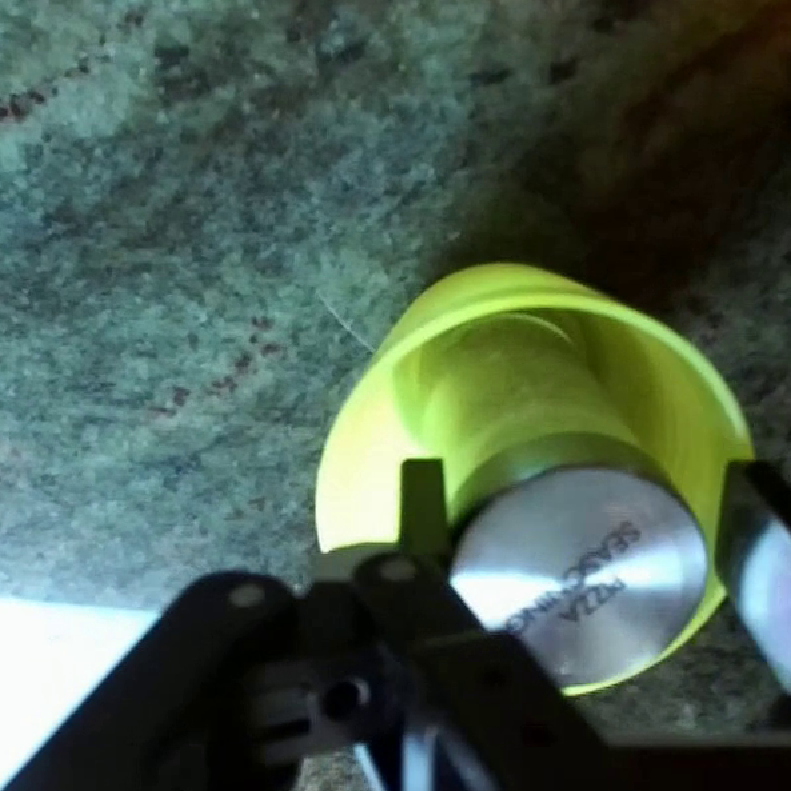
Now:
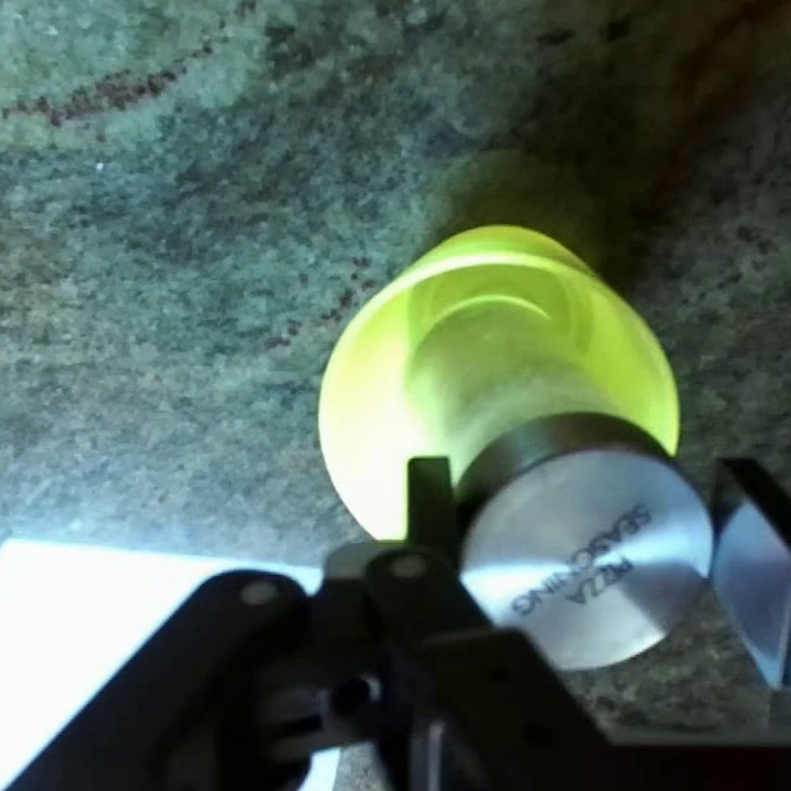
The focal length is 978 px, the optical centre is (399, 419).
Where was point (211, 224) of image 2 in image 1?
[83, 273]
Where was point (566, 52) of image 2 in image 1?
[503, 93]
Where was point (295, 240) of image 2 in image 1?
[184, 295]
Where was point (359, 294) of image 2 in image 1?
[259, 359]
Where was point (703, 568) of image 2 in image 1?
moved
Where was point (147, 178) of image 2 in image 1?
[6, 216]
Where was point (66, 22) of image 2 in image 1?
out of view
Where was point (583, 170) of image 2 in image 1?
[519, 227]
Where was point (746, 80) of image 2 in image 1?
[700, 136]
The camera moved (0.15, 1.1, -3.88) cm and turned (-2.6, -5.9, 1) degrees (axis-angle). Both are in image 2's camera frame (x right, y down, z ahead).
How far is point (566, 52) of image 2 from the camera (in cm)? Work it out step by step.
Same point in image 1: (503, 93)
Lens distortion: small
With the camera's turn undone = (503, 93) rotated by (2.6, 5.9, -1) degrees = (603, 34)
Parallax in x = 603 - 566 = 37 px
Pixels from centre = 603 - 399 = 204 px
Depth = (focal length · move right - pixels from centre · move ahead) / parallax = (978 · 0.15 - 204 · (-3.88)) / 37 = (146.7 - (-791.52)) / 37 = 938.22 / 37 = 25.4 cm
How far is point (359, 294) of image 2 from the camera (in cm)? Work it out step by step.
Same point in image 1: (259, 359)
Lens distortion: small
With the camera's turn undone = (259, 359) rotated by (2.6, 5.9, -1) degrees = (359, 317)
Parallax in y = 317 - 294 = 23 px
Pixels from centre = 317 - 419 = -102 px
Depth = (focal length · move down - pixels from centre · move ahead) / parallax = (978 · 1.1 - (-102) · (-3.88)) / 23 = (1075.8 - 395.76) / 23 = 680.04 / 23 = 29.6 cm
